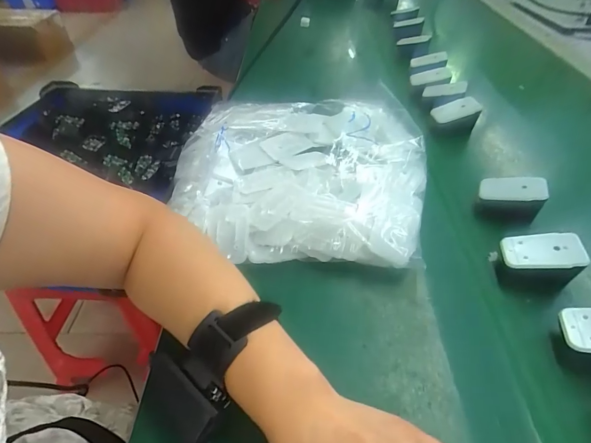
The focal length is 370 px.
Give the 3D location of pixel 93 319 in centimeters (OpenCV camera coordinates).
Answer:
(-58.5, 28.3, 107.3)

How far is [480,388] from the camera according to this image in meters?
0.292

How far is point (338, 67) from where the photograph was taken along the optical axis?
0.827 m

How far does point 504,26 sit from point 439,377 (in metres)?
0.952

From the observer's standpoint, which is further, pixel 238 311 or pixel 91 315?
pixel 91 315

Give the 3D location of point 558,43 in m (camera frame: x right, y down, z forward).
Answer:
(0.604, -0.410, 0.849)

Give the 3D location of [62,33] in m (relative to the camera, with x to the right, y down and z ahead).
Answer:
(-1.317, -1.062, 2.089)

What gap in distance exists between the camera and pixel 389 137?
0.467m

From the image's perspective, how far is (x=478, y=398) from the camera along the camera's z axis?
11.24 inches

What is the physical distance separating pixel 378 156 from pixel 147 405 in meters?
0.348

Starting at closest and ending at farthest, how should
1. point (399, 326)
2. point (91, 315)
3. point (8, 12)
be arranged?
point (399, 326) < point (91, 315) < point (8, 12)

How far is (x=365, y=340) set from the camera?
1.056 ft

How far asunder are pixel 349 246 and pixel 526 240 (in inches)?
6.85

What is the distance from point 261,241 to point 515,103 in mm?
1106

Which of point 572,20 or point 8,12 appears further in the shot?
point 8,12

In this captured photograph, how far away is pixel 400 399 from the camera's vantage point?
285 millimetres

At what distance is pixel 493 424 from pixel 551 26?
0.898 metres

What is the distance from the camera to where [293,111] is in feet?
1.702

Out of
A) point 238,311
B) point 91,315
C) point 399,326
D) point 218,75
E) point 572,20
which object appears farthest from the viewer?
point 218,75

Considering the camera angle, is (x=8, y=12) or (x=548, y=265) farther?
(x=8, y=12)

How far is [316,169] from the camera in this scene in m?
0.455

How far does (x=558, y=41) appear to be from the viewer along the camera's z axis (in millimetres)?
847

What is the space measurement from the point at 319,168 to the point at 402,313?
20.0cm
